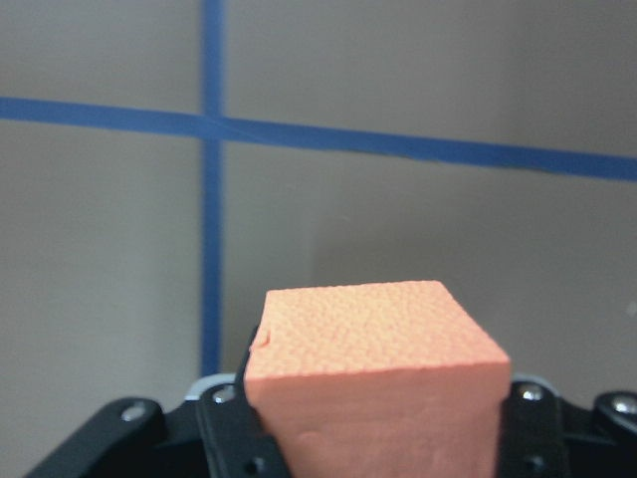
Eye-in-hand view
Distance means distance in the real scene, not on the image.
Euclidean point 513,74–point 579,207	6.9 centimeters
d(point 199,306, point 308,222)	6.7 centimeters
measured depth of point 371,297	14.6 centimeters
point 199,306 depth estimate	22.6 centimeters
